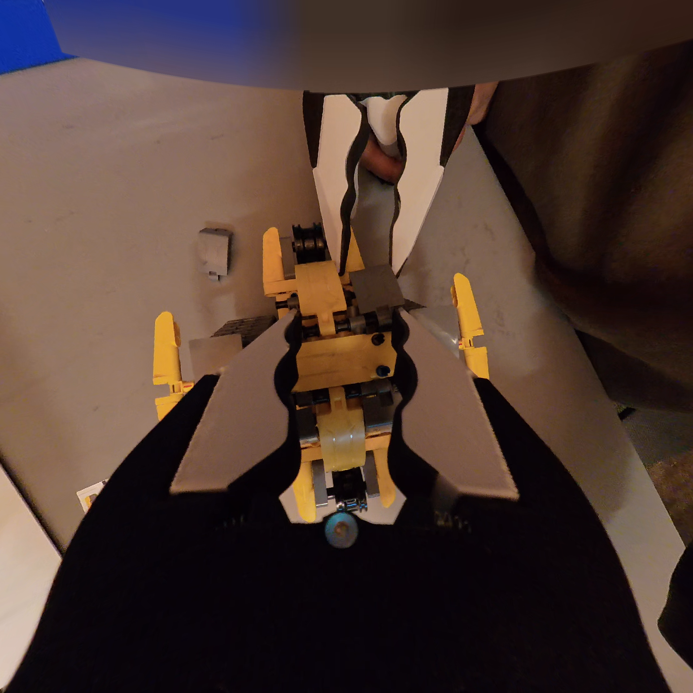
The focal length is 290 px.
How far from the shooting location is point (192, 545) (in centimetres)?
5.0

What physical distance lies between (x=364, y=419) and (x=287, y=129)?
0.927 ft

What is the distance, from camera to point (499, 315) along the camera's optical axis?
288mm

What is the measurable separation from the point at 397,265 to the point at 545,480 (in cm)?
13.9

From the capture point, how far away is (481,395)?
8.7 centimetres

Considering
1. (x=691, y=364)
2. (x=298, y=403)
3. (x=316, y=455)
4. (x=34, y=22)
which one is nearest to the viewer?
(x=298, y=403)

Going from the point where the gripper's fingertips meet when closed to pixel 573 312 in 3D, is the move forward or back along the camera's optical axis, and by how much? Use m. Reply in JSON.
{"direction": "forward", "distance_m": 0.116}

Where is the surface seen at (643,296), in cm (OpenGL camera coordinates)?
(22.5, 3.8, -22.1)

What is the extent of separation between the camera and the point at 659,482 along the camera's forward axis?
3.547 feet

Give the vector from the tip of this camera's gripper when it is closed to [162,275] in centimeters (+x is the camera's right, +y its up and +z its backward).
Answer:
(-16.3, 4.9, -10.5)

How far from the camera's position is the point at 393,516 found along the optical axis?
26.8 cm

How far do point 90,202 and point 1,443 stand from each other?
0.702ft

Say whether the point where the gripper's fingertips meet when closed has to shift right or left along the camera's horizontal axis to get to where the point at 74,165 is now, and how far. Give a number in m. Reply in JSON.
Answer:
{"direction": "left", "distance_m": 0.238}

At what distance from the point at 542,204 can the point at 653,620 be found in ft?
1.375

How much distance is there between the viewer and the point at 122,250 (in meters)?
0.255

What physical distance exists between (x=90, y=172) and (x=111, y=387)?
19.0 centimetres

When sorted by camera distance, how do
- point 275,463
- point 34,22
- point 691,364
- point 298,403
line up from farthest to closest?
point 34,22 > point 691,364 > point 298,403 > point 275,463

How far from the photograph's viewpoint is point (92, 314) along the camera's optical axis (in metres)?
0.250

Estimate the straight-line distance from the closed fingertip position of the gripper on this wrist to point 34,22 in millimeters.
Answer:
346

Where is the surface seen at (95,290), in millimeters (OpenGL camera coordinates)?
(-217, 49, -251)

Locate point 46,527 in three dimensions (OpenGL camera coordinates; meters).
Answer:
(-0.245, -0.148, -0.237)

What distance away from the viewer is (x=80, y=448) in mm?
243

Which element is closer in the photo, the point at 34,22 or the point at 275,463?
the point at 275,463

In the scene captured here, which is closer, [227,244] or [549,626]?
[549,626]

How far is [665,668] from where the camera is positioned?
0.282 meters

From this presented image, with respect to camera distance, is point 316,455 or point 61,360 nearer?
point 316,455

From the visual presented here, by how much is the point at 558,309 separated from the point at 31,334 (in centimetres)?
48.2
